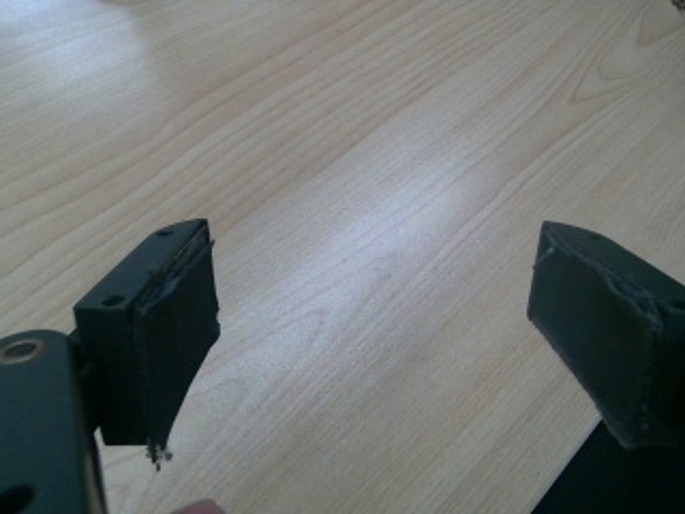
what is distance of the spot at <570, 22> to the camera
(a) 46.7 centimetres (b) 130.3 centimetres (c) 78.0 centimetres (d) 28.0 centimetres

(d)

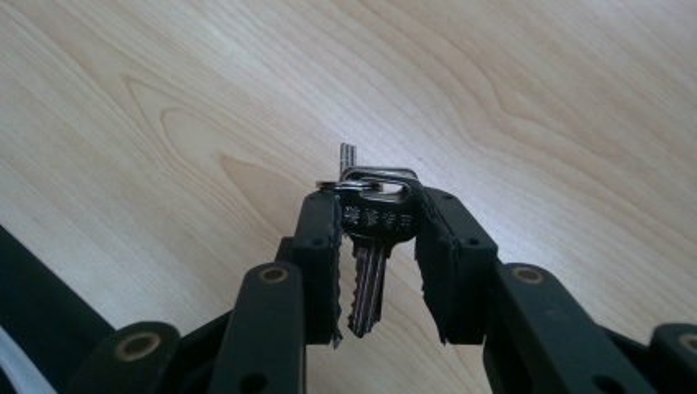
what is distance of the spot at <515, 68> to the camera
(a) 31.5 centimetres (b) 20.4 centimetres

(b)

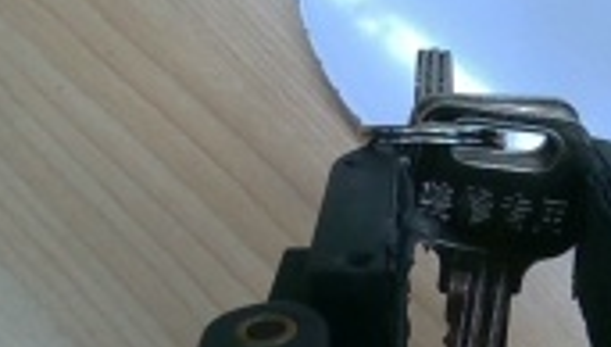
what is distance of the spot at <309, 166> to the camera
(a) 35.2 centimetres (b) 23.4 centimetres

(b)

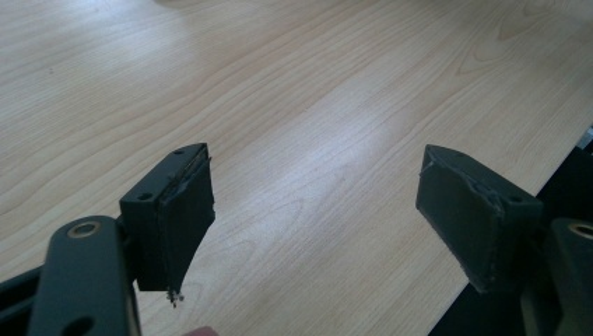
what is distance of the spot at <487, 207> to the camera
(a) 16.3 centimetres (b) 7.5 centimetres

(b)

